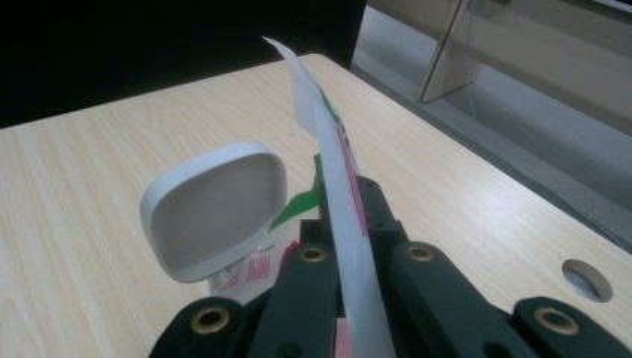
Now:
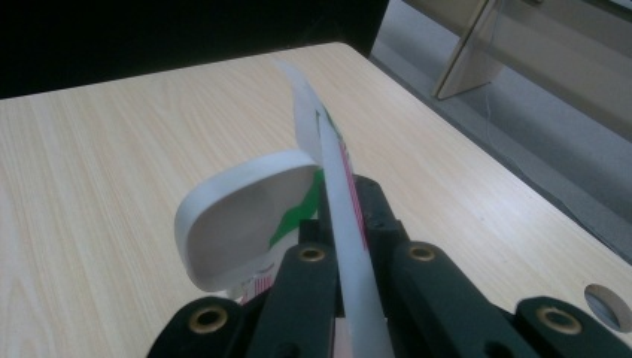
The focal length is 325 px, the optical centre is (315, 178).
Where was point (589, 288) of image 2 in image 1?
[567, 263]
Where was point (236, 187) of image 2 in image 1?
[192, 175]
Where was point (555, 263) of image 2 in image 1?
[533, 242]
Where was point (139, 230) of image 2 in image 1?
[126, 242]
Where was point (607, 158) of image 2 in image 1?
[594, 146]
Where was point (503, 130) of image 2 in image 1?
[489, 127]
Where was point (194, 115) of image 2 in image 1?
[176, 132]
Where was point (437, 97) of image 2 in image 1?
[422, 100]
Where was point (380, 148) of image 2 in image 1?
[358, 148]
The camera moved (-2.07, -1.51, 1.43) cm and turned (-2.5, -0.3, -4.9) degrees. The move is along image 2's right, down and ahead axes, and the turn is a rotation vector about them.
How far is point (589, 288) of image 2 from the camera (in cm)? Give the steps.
Same point in image 1: (567, 263)
Lens distortion: small
Corrected for the turn = (567, 263) rotated by (2.5, 0.3, 4.9) degrees = (559, 269)
Shift in x = 559 - 589 = -30 px
Pixels from centre = 559 - 315 = 244 px
Depth = (focal length × move right - pixels from centre × move ahead) / shift = (325 × (-2.07) - 244 × 1.43) / (-30) = (-672.75 - 348.92) / (-30) = -1021.67 / (-30) = 34.1 cm
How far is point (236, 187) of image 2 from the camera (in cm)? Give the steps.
Same point in image 1: (192, 175)
Lens distortion: small
Corrected for the turn = (192, 175) rotated by (2.5, 0.3, 4.9) degrees = (195, 150)
Shift in x = 195 - 236 = -41 px
Pixels from centre = 195 - 315 = -120 px
Depth = (focal length × move right - pixels from centre × move ahead) / shift = (325 × (-2.07) - (-120) × 1.43) / (-41) = (-672.75 - (-171.6)) / (-41) = -501.15 / (-41) = 12.2 cm
